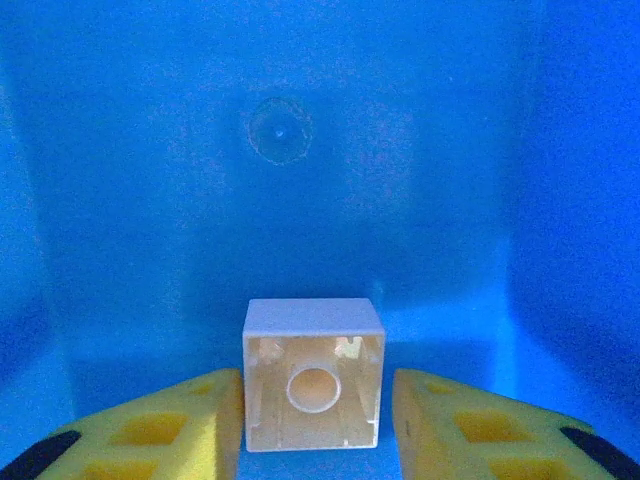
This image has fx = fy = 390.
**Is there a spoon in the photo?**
No

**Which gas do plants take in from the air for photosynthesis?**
Carbon dioxide

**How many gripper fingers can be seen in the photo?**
Two

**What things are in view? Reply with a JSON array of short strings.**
["white hollow block", "blue bin", "yellow gripper fingers"]

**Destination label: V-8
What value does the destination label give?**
V-8

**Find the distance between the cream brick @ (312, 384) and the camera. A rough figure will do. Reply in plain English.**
Its depth is about 88mm.

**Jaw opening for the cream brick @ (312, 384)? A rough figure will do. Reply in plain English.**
30mm wide.

